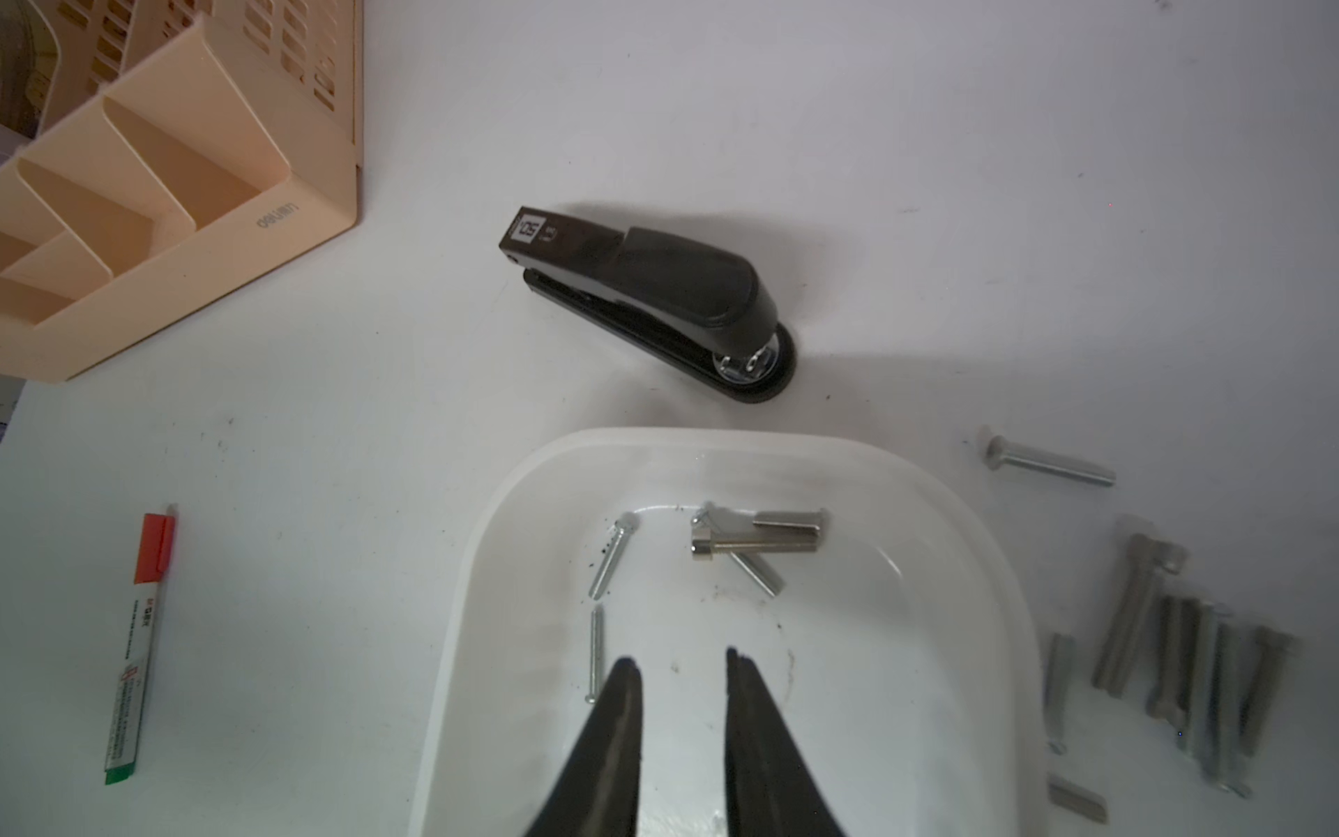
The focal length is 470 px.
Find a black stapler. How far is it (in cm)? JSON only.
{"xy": [676, 294], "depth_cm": 16.4}
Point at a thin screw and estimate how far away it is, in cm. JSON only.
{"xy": [625, 524], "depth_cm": 20.2}
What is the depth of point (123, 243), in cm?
33.2
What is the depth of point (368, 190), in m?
0.328
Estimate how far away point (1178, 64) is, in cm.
18.6
